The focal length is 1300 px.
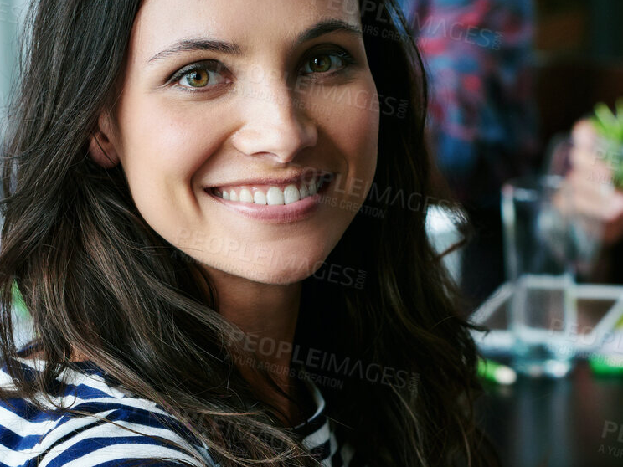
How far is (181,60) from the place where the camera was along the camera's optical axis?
0.89m

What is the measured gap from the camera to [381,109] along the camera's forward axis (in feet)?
3.72

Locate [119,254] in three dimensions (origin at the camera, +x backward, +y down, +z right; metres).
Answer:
(-0.96, 0.02, -0.14)

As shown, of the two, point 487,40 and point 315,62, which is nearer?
point 315,62

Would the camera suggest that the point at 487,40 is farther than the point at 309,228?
Yes

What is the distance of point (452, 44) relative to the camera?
8.79 feet

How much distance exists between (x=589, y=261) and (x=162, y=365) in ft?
3.90

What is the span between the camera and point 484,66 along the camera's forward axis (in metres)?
2.70

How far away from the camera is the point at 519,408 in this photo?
158 cm

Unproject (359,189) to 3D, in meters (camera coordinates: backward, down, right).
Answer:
(-0.98, -0.03, 0.04)

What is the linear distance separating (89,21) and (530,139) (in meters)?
2.04

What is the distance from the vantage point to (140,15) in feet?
2.96

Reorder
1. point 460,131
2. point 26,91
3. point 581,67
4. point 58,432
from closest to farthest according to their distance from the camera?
point 58,432 → point 26,91 → point 460,131 → point 581,67

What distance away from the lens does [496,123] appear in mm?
2749

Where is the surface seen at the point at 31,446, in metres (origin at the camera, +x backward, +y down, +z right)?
(-0.86, 0.14, -0.19)

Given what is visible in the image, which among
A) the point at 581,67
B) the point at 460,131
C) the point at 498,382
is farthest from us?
the point at 581,67

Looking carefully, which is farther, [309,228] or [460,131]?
[460,131]

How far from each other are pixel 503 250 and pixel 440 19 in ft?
2.43

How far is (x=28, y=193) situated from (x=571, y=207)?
101cm

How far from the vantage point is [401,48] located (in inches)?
45.1

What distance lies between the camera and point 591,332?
1756 millimetres

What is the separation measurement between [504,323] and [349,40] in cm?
96

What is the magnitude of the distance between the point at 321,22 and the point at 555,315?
0.91 meters
